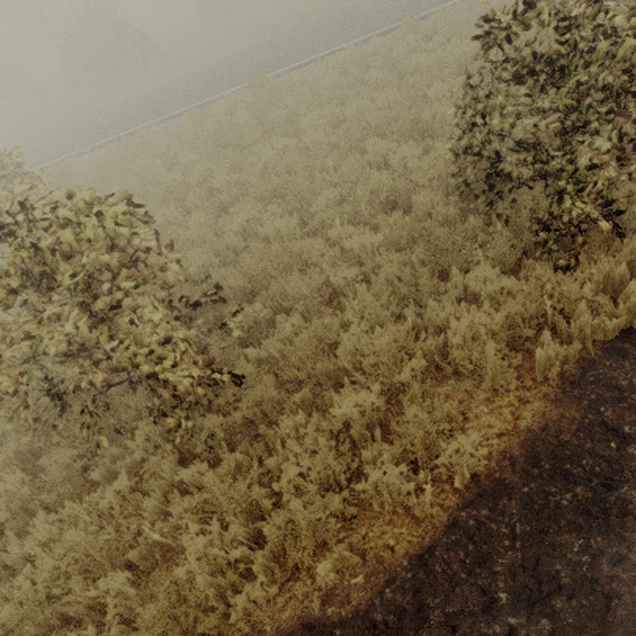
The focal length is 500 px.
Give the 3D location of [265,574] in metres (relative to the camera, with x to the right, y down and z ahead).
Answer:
(-0.43, 2.11, 3.91)

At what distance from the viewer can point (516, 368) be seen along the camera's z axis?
4.81 meters

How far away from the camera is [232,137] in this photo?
12637 mm

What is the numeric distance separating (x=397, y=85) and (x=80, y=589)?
10.9 metres

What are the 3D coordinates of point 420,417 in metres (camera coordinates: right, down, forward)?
(0.86, 0.84, 4.06)

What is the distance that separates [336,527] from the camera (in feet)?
12.5

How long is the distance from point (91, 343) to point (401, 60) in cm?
1148

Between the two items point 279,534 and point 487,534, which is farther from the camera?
point 279,534

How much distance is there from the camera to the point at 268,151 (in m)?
10.6

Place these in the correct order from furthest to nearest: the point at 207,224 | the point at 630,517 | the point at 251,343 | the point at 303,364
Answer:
the point at 207,224 > the point at 251,343 > the point at 303,364 > the point at 630,517

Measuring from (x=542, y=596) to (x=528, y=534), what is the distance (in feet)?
1.47

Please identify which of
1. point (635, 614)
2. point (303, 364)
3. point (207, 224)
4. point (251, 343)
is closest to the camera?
point (635, 614)

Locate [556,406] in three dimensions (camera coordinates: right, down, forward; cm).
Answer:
(213, 80, 433)

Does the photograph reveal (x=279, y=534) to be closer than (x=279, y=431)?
Yes

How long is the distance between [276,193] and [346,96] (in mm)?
4570

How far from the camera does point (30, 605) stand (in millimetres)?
4163

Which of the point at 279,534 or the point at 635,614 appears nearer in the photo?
the point at 635,614

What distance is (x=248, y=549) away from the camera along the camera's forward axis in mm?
4266

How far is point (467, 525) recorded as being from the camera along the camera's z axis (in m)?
3.76

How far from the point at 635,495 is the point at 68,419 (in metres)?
5.81

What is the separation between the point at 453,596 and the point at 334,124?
34.0 feet

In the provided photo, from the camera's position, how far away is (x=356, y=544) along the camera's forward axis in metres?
3.88
